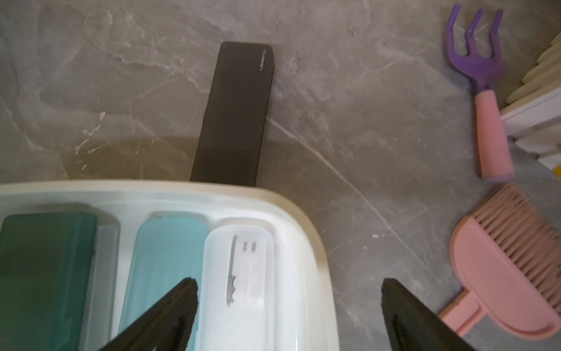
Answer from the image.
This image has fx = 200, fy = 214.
<question>how much to nudge the hand left or right for the pink comb at x=505, y=245
Report lengths in m. Use signs: + is right.</question>
<answer>0.241</answer>
<question>Ignoring left-right and up-down, how far ahead of the fingers along the approach axis is the pink comb at x=505, y=245? Report lengths in m.</question>
<answer>0.099</answer>
